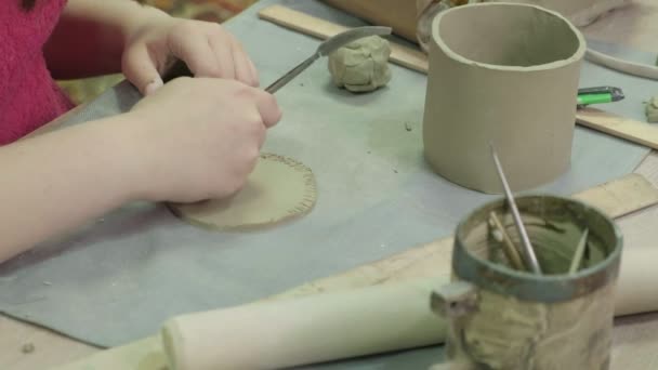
How distant is the lump of clay at column 362, row 64 from the pointed needle tool at column 516, row 216? Reply in plain English. Answer: Somewhere around 12.6 inches.
How distant is the flat clay disc at column 258, row 198 from the wooden stick at column 508, row 243? Reply in plain English. Answer: Somewhere around 9.1 inches.
Does a 3.8 inches opening suffice to grasp the lump of clay at column 362, row 64 across its width? Answer: yes
In terms of depth, which comes first from the camera: the pointed needle tool at column 516, row 216 or the lump of clay at column 362, row 64? Reply in plain English. Answer: I'd say the pointed needle tool.
Say the depth of the flat clay disc. Reply in plain English. Answer: It's roughly 33.9 inches from the lens.
Width across the wooden stick at column 508, row 243, please. Reply in plain English. Answer: I'd estimate 0.2 inches.
